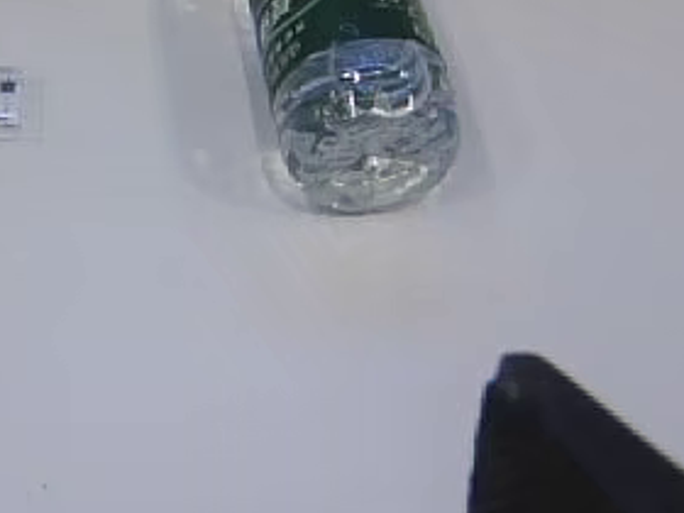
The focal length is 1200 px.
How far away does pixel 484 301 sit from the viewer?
41.0cm

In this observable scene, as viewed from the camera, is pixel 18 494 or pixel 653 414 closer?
pixel 18 494

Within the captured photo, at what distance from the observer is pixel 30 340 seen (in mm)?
375

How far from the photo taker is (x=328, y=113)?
1.254 ft

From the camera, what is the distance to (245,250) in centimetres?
40.7

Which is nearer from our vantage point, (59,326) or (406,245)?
(59,326)

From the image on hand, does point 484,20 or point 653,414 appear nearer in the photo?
point 653,414

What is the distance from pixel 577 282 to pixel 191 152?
139mm

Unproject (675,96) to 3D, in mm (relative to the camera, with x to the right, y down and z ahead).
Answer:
(126, -62, 477)

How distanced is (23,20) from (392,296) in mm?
181

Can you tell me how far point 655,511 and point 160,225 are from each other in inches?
12.85

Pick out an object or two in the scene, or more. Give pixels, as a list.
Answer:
- water bottle (352, 42)

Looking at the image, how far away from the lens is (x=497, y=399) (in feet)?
0.374

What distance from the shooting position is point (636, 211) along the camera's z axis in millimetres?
441

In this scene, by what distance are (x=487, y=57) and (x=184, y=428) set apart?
0.199 meters

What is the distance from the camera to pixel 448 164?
41.3 cm

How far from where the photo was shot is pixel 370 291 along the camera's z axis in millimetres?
406

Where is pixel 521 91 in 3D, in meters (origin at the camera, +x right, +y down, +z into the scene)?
(0.068, -0.063, 0.467)
